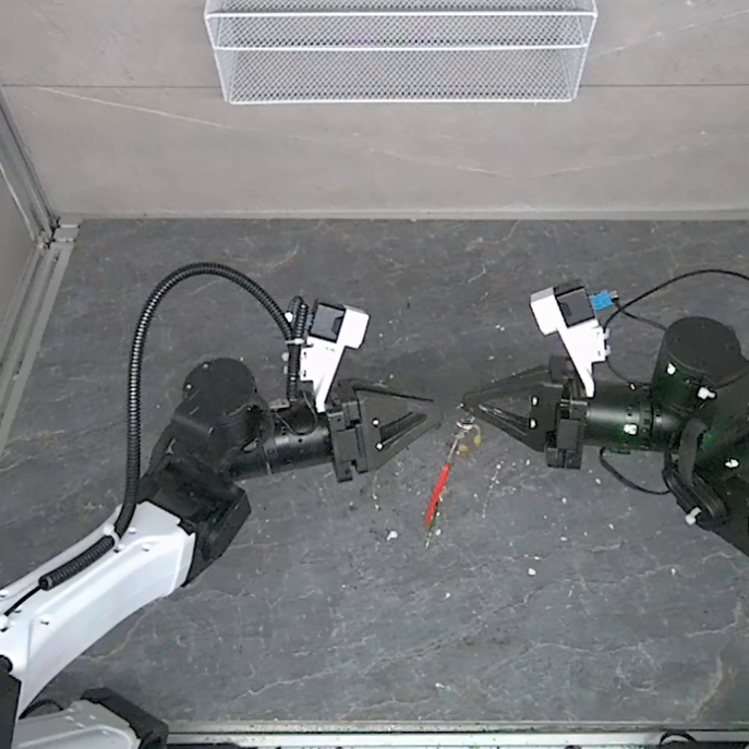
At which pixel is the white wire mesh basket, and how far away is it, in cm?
(355, 48), 94.8 cm
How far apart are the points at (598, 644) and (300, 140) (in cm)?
75.7
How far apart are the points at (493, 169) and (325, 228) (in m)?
0.271
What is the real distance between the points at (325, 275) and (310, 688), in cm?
55.6
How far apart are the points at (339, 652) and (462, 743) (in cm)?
14.9
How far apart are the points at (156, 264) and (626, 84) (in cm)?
71.5
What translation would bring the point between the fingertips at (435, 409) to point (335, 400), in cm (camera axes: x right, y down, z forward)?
-8.7, -1.4, -4.6
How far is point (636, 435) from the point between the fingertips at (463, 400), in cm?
14.8
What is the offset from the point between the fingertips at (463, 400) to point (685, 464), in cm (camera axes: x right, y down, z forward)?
16.6, 3.9, -7.8
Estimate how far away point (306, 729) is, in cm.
80.2
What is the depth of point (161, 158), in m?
1.173
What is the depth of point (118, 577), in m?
0.531
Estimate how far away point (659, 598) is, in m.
0.867
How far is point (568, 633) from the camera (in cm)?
84.5
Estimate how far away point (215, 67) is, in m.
0.915
